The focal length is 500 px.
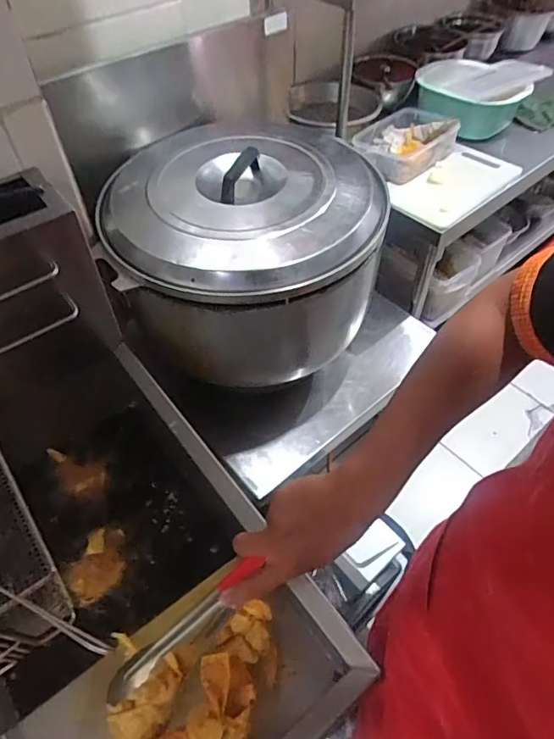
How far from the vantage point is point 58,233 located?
2.335ft

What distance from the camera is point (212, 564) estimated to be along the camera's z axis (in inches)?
32.45

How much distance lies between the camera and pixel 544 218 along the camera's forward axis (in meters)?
1.702

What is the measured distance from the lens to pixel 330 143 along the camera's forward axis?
0.984 meters

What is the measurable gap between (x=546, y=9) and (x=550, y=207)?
0.604 metres

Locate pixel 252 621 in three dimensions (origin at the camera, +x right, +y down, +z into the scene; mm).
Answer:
(-29, 301, 591)

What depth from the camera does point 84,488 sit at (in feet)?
2.750

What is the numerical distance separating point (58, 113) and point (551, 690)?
109.9 centimetres

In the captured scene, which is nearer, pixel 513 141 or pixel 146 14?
pixel 146 14

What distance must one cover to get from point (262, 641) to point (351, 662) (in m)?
0.108

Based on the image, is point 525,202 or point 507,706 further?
point 525,202

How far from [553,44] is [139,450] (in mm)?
1919

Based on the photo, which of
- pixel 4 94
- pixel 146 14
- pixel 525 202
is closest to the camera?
pixel 4 94

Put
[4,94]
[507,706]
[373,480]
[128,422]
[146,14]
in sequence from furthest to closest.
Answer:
[146,14], [128,422], [4,94], [373,480], [507,706]

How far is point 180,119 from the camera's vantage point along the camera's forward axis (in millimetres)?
1385

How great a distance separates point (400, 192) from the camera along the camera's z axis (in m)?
1.133

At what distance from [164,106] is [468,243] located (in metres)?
0.893

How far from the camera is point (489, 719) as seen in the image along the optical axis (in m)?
0.323

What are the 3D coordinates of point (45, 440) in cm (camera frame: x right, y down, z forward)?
(-40.7, 12.4, 86.9)

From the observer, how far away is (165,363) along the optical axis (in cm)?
91.7

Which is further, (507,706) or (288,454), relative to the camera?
(288,454)

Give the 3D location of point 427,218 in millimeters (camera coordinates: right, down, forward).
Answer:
(332, -334, 1094)

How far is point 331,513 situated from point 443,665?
146mm
